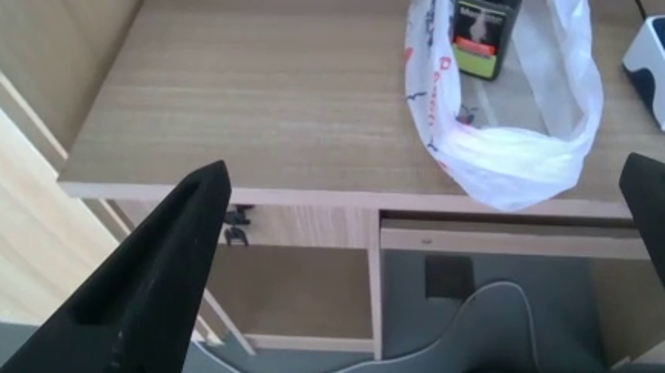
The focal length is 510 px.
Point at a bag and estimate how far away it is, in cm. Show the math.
Position in the image: (518, 109)
Edges: (405, 90), (591, 59)
Size in the image = sqrt((591 - 405)^2 + (90 - 59)^2) = 189 px
True size: about 18.2 cm
Distance = focal length * true size / size in the image = 510 * 18.2 / 189 = 49.1 cm
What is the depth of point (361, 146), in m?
0.502
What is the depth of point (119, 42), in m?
0.607
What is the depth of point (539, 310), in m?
1.104
